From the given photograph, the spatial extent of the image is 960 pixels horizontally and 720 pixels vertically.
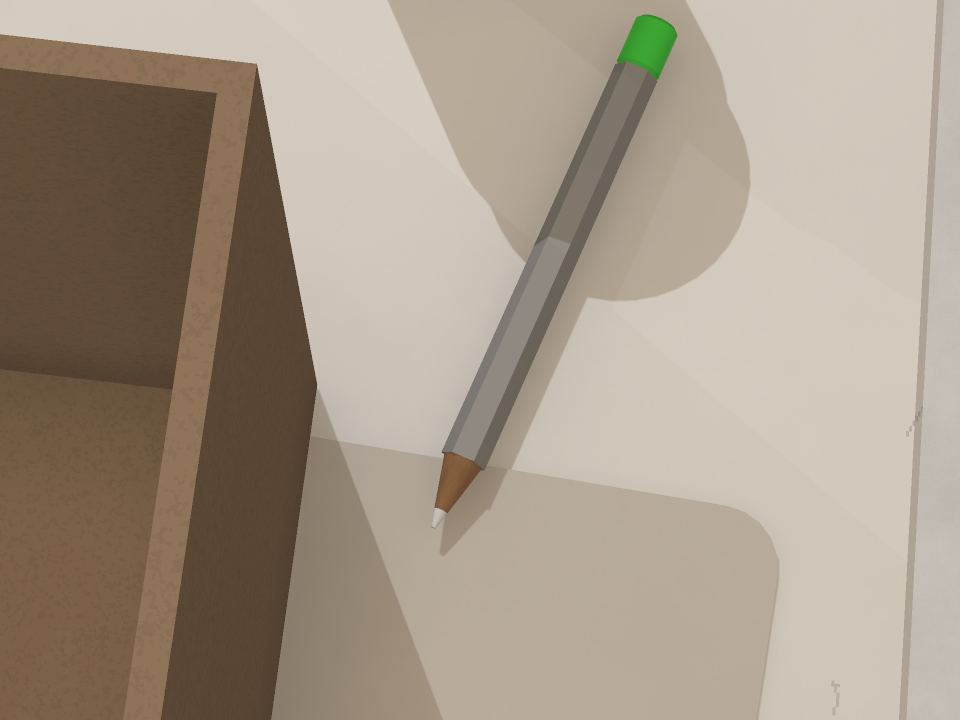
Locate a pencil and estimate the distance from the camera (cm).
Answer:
(553, 259), 75.1 cm

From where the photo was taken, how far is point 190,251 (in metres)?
0.636

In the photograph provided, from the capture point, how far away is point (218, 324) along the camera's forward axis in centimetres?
53.0

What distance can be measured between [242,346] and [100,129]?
0.151 feet

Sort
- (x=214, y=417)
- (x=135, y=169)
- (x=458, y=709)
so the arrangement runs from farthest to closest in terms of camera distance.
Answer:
(x=458, y=709), (x=135, y=169), (x=214, y=417)

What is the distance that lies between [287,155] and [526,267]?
0.065 metres

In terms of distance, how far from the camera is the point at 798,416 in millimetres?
753

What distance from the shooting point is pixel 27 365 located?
2.444 ft

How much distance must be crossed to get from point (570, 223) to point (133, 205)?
0.168 meters

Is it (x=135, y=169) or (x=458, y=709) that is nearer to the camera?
(x=135, y=169)

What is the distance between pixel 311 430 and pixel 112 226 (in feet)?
0.453

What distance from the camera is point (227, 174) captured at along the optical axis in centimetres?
53.6

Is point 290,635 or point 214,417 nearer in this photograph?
point 214,417

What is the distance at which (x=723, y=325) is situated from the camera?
2.490 feet

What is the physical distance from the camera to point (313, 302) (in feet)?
2.494

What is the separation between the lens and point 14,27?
778 mm

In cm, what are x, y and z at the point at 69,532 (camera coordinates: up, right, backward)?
(-4.0, -9.5, -74.2)

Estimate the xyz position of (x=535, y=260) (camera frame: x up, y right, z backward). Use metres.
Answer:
(0.023, 0.013, -0.752)
